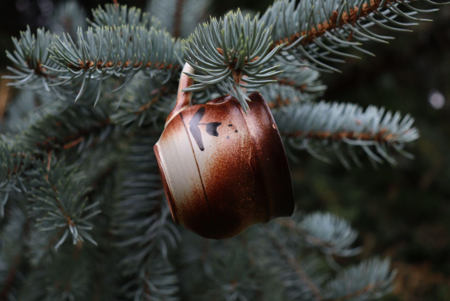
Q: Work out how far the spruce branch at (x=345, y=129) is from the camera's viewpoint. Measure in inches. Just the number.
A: 9.7
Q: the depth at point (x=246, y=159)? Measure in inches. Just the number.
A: 6.3
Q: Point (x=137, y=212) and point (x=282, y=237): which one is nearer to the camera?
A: point (x=137, y=212)
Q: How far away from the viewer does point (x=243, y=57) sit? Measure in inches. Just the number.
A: 5.7
